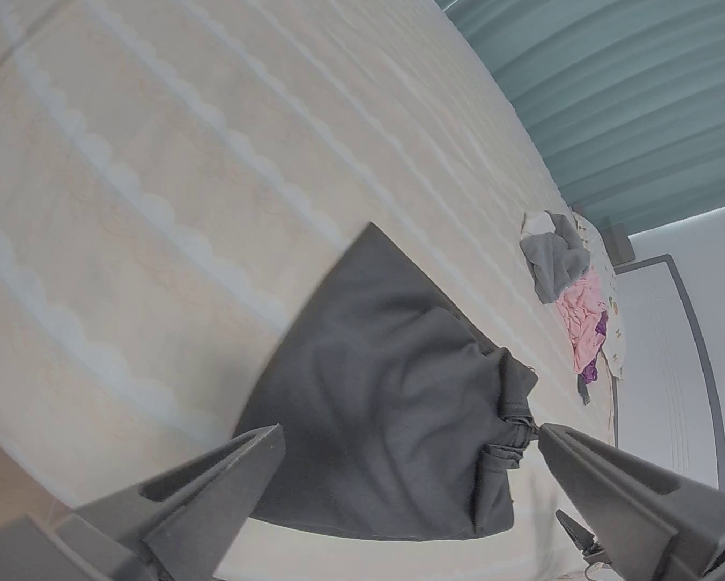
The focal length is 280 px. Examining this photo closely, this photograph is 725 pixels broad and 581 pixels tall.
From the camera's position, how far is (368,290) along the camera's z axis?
0.654 ft

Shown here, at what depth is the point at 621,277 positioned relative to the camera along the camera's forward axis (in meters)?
1.121

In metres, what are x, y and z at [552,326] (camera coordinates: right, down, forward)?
(0.380, 0.073, 0.477)

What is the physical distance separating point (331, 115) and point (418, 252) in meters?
0.157

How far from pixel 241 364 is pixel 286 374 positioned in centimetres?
2.6

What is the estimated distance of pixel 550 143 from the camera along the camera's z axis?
1.194m

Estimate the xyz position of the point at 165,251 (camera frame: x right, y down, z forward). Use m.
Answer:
(-0.108, -0.021, 0.137)

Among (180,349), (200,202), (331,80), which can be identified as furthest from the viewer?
(331,80)

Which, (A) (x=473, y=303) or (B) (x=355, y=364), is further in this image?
(A) (x=473, y=303)

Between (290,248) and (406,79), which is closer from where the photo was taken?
(290,248)

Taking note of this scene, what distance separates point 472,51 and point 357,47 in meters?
0.915

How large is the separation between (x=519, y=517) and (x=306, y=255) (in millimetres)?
411

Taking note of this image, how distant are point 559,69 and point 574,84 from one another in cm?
10.9

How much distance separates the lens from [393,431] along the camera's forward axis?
18.0 centimetres

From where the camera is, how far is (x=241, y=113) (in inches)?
7.26

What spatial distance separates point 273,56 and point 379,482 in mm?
365

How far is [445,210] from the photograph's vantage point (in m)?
0.321

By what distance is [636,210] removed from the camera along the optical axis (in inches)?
45.38

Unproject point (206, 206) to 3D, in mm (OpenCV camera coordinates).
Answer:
(-96, -50, 157)

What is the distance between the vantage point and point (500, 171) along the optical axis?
0.503 m

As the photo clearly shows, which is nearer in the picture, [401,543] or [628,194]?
[401,543]

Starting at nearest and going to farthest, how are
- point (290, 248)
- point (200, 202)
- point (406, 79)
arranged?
point (200, 202)
point (290, 248)
point (406, 79)

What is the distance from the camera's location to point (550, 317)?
0.486 meters
